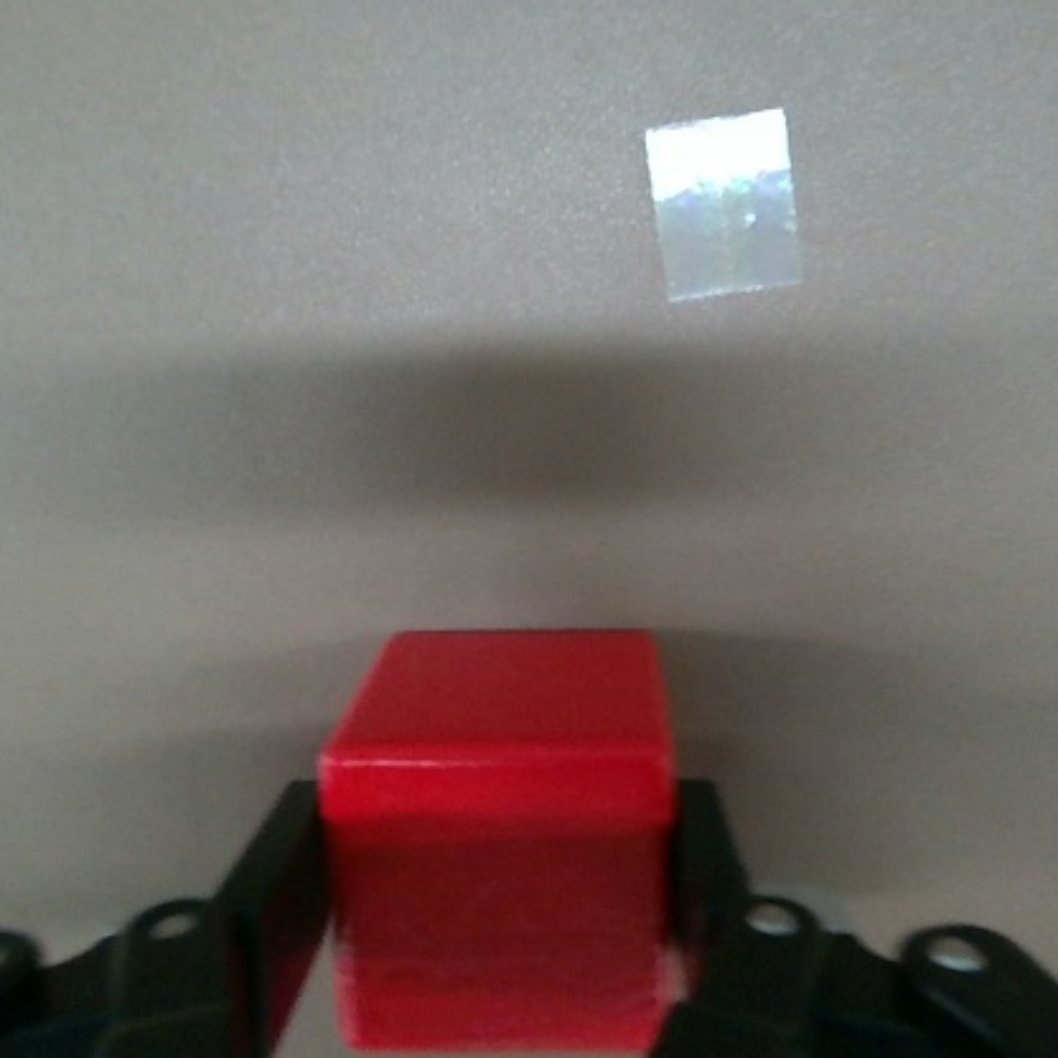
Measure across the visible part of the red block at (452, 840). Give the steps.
Real span ≈ 4.8 cm
Edges: (329, 840), (667, 840)
Apparent span = 667 − 329 = 338 px
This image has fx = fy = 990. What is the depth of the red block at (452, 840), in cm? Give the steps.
Distance from the camera = focal length × real span ÷ apparent span = 990 × 4.8 ÷ 338 = 14.1 cm
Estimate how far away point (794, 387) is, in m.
0.174
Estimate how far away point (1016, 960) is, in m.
0.105
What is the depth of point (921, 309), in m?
0.171
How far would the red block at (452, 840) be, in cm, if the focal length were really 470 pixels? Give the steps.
Distance from the camera = focal length × real span ÷ apparent span = 470 × 4.8 ÷ 338 = 6.7 cm
